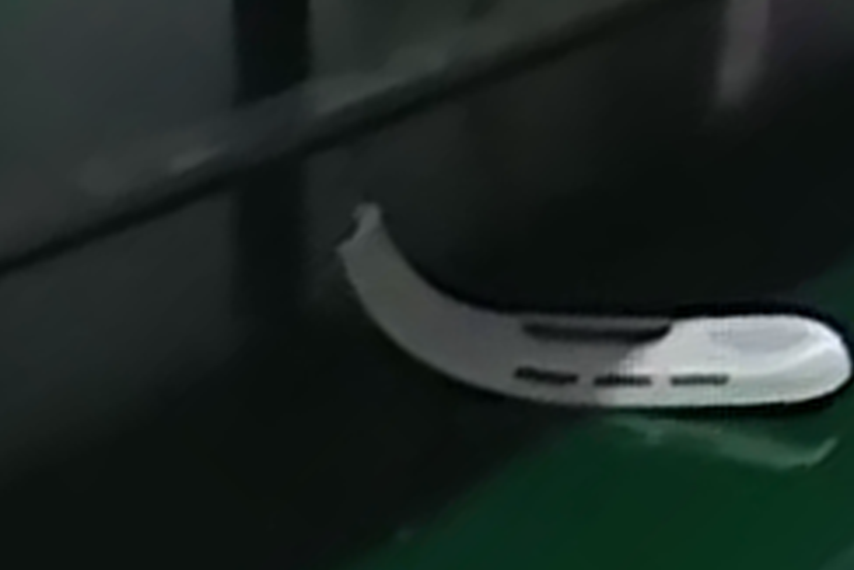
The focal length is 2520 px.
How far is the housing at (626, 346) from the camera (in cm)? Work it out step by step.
Endpoints: (337, 255), (848, 386)
Physical span: about 20.7 cm
Apparent span = sqrt((848 - 337)^2 + (386 - 255)^2) = 528 px
Depth = focal length * physical span / apparent span = 2520 * 20.7 / 528 = 98.8 cm
